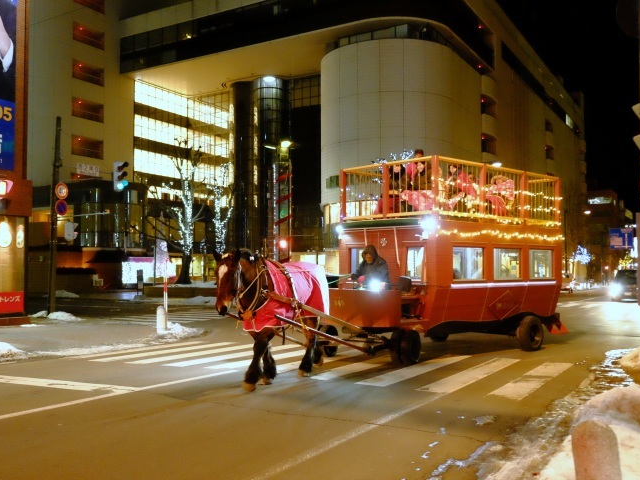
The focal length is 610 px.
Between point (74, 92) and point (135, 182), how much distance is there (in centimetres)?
1026

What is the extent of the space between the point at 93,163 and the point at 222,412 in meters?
55.7

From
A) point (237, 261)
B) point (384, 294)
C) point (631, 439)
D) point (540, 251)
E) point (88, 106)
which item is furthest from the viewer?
point (88, 106)

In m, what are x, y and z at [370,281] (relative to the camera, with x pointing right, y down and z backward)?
(1.01, 0.83, -12.23)

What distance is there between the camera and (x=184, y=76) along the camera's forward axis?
61.4 metres

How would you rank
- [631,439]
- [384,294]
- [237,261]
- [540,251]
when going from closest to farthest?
[631,439] → [237,261] → [384,294] → [540,251]

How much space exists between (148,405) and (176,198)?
191ft

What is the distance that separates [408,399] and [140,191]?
5074 centimetres

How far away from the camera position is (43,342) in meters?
16.3

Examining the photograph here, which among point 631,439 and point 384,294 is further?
point 384,294

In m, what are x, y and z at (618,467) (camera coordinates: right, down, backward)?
(1.74, 1.33, -3.61)

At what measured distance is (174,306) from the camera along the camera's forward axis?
3420 centimetres

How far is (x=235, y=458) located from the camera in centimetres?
620

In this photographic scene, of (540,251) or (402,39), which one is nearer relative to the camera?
(540,251)

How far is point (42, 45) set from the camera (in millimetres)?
56201

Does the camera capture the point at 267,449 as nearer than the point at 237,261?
Yes

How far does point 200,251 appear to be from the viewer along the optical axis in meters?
64.8

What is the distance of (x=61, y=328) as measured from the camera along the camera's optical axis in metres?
20.0

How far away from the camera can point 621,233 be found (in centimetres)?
6177

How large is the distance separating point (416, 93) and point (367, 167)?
3678 cm

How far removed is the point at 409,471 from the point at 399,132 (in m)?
43.6

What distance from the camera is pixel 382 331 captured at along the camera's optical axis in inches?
460

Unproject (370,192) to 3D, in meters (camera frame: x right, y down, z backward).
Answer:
(1.18, -1.11, -14.27)
